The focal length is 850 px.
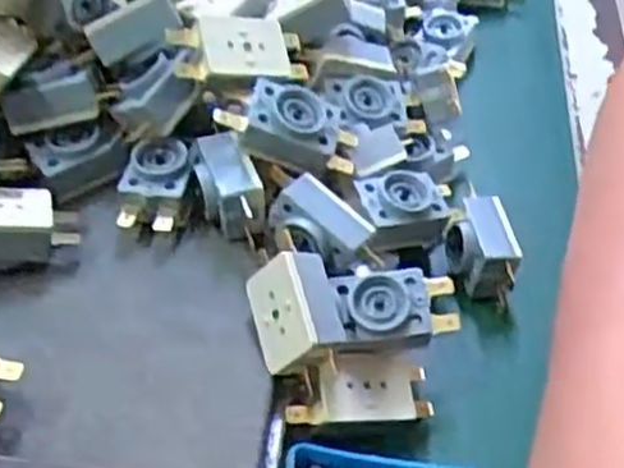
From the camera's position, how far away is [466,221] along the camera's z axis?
371 mm

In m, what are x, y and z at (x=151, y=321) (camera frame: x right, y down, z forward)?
(-0.061, 0.033, 0.324)

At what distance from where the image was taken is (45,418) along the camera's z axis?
301mm

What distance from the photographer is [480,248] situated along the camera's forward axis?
0.364 metres

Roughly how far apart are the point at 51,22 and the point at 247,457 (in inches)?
8.00

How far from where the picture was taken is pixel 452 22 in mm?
476

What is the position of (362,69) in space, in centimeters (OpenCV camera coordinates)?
(2.4, -7.7, 39.7)

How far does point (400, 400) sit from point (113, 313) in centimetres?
11.4

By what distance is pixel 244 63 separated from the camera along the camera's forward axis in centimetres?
34.7

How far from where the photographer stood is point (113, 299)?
0.330 m

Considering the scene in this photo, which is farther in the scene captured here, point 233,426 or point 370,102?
point 370,102

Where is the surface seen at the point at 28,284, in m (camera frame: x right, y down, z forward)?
(-0.111, 0.020, 0.336)

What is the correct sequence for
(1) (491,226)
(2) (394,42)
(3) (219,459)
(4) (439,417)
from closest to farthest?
(3) (219,459) → (4) (439,417) → (1) (491,226) → (2) (394,42)

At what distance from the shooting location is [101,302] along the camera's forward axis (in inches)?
12.96

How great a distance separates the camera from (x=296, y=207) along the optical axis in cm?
33.0

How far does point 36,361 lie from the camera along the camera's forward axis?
12.40 inches

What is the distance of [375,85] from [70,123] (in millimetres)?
138

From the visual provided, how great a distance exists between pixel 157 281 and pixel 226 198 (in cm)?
4.2

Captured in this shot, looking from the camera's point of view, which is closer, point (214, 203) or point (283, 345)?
point (283, 345)

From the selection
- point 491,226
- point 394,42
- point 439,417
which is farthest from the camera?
point 394,42

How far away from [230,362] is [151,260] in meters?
0.058

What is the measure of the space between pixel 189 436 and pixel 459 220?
0.151 metres
